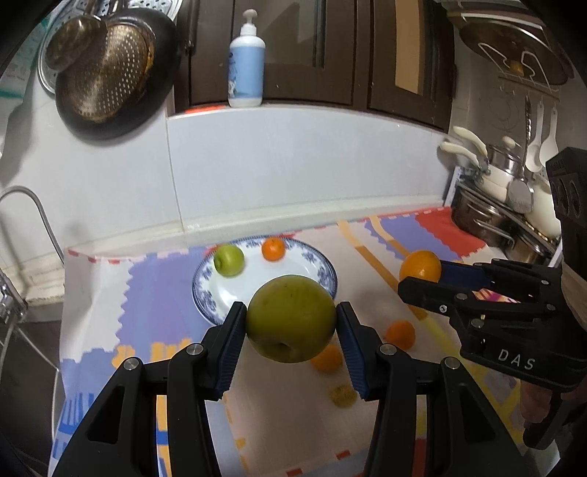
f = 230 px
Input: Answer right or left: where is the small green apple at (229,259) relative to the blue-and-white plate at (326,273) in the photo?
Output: left
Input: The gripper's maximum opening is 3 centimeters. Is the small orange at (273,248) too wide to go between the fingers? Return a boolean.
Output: true
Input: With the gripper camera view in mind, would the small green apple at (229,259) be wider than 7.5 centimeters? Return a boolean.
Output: false
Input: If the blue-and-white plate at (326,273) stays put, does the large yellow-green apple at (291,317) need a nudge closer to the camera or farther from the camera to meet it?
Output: farther
